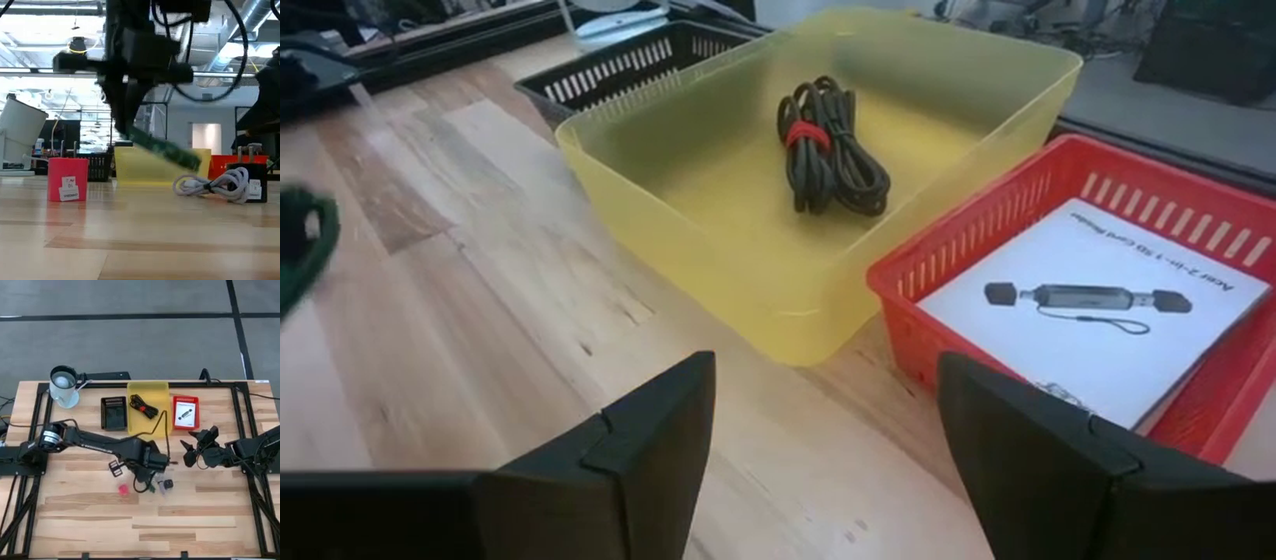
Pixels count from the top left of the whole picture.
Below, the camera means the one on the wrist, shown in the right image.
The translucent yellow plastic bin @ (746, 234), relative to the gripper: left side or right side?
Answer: Left
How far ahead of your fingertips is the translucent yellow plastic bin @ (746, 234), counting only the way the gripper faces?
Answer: ~20 centimetres
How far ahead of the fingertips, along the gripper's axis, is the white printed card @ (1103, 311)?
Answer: ~8 centimetres
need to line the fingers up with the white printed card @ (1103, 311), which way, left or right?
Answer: Right
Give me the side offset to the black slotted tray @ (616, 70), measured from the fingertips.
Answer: 14 centimetres left
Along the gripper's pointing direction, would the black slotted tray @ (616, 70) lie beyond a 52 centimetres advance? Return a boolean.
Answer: False
